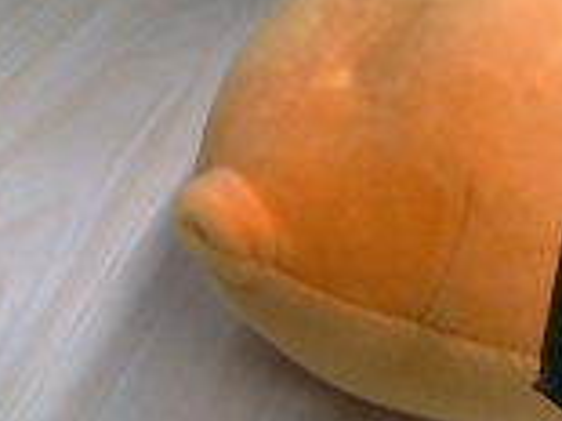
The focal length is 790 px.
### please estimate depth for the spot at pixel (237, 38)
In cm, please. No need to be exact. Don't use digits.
thirty-three centimetres

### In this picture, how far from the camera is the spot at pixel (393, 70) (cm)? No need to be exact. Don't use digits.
seventeen centimetres

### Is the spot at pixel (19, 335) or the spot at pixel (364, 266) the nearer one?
the spot at pixel (364, 266)

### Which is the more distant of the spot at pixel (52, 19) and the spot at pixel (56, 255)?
the spot at pixel (52, 19)

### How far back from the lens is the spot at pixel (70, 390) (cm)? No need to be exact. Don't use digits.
twenty-one centimetres

